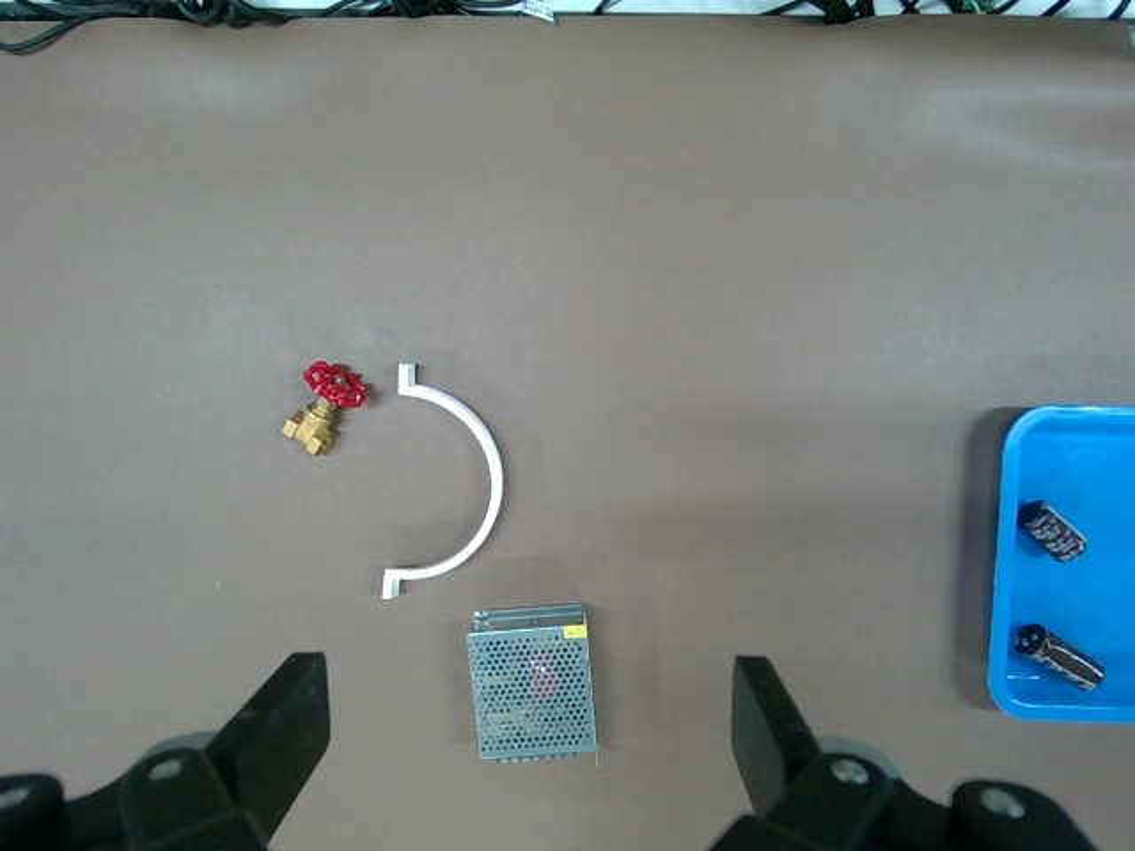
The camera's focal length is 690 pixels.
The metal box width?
~100 mm
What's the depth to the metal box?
~569 mm
